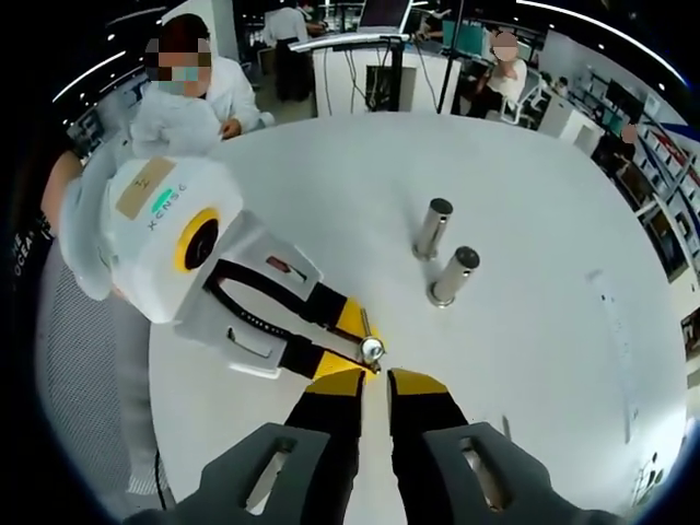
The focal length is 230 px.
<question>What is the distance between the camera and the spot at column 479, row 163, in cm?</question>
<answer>32.4 centimeters</answer>
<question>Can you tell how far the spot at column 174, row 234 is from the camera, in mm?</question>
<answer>55 millimeters</answer>
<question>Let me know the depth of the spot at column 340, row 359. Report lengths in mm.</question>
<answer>132 millimeters</answer>
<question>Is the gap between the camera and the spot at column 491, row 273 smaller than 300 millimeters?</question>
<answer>Yep</answer>
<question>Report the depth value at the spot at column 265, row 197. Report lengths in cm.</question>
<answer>27.1 centimeters</answer>
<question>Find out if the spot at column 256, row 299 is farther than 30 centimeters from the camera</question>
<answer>Nope</answer>
